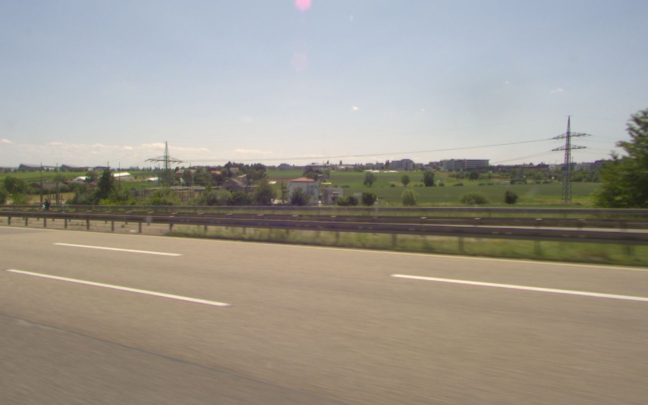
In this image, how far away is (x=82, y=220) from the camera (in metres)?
24.9

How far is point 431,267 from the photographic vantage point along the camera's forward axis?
10.6 m

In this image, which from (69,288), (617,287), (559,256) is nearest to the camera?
(69,288)

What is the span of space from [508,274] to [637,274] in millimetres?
2835

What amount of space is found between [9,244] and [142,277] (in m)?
8.49

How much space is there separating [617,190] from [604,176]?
117 cm

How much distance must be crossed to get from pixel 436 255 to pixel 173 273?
7.29m

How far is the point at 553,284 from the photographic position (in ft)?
28.2

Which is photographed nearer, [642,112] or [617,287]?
[617,287]

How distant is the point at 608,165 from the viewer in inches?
1124

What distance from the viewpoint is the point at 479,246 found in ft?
44.0

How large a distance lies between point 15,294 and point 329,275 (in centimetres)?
548

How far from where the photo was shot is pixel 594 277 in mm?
9465

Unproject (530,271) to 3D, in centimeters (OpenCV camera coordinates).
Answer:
(444, 143, 1014)

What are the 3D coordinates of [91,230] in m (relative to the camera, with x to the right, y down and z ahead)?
(-10.95, 1.29, 20.26)

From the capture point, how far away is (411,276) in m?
9.18

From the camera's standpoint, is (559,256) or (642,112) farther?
(642,112)

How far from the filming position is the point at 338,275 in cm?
905

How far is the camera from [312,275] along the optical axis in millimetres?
9073

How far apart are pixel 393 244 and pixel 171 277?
25.4 ft

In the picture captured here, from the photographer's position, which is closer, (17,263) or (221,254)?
(17,263)

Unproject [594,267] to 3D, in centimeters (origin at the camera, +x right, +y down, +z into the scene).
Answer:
(626, 144, 1106)

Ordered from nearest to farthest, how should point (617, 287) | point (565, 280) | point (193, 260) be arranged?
point (617, 287) → point (565, 280) → point (193, 260)
